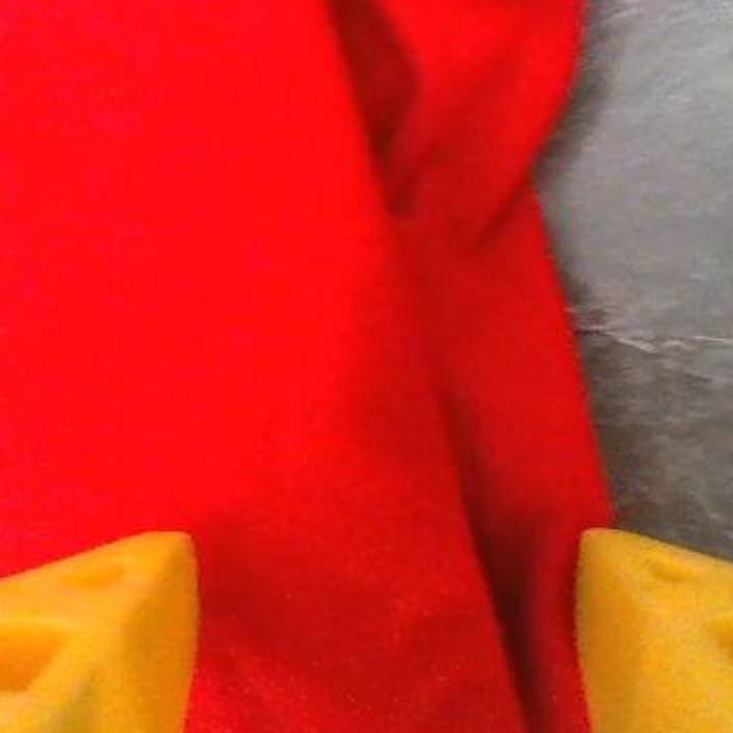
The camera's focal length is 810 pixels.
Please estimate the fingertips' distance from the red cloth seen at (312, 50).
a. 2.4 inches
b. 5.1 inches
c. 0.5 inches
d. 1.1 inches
a
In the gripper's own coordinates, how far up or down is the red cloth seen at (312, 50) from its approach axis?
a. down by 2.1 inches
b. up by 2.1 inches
b
